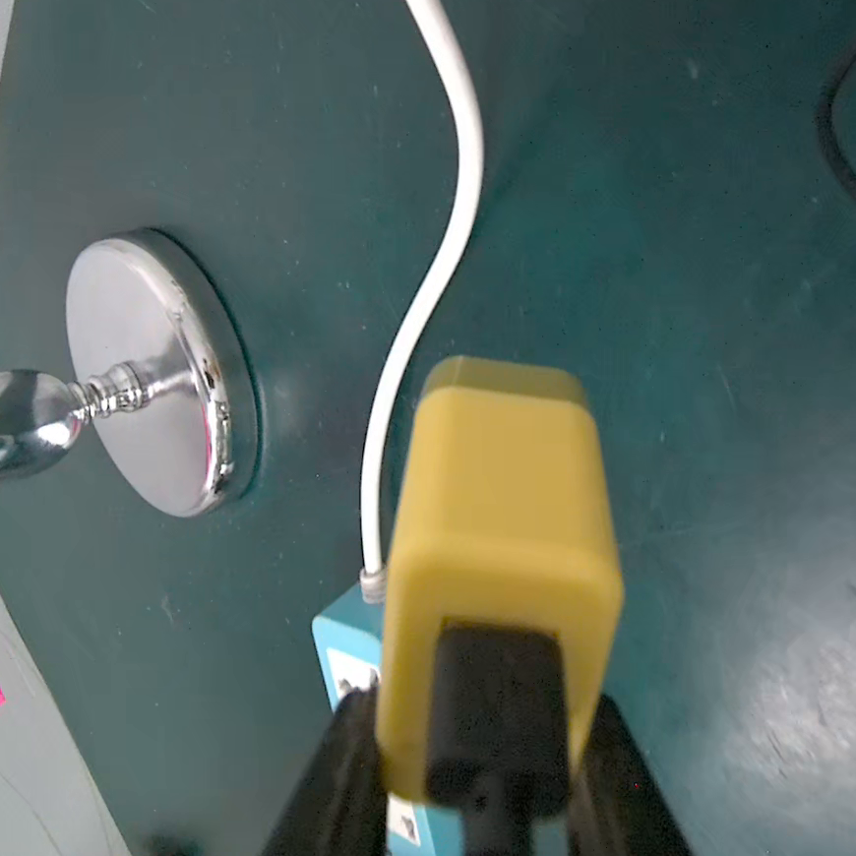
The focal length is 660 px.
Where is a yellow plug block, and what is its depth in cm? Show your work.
Position in the image: (503, 554)
Edges: (386, 575), (622, 592)
Size in pixels = sqrt((622 - 386)^2 + (592 - 575)^2) = 237 px
Physical size: about 2.7 cm
Depth = focal length * physical size / size in pixels = 660 * 2.7 / 237 = 7.5 cm
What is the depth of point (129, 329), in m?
0.338
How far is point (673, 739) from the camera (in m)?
0.225
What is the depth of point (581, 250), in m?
0.200
